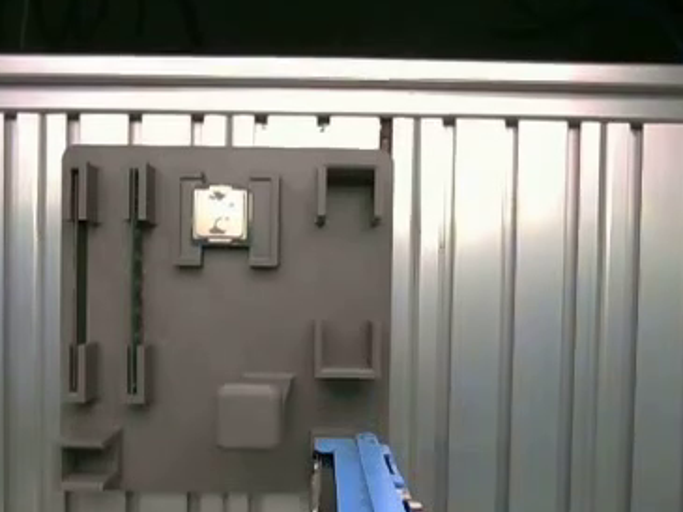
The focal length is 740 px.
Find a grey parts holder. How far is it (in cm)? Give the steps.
Pixel: (227, 290)
Opposite edges: (225, 489), (227, 147)
Size in pixels = √((227 − 225)² + (489 − 147)²) = 342 px
Actual size ≈ 21.6 cm
Depth = focal length × actual size ÷ size in pixels = 740 × 21.6 ÷ 342 = 46.7 cm
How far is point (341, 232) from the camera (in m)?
0.467
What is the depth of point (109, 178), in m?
0.462
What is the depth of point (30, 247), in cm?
47.5
